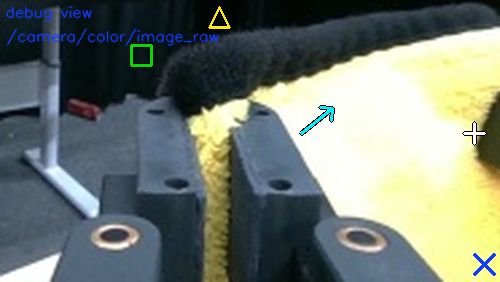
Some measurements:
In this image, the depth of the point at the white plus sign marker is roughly 189 mm.
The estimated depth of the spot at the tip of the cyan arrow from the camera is 144 mm.
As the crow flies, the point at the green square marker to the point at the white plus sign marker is 2422 mm.
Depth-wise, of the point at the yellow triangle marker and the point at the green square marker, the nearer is the point at the yellow triangle marker.
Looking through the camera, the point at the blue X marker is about 195 mm away.
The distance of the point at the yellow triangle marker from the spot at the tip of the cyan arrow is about 1469 mm.
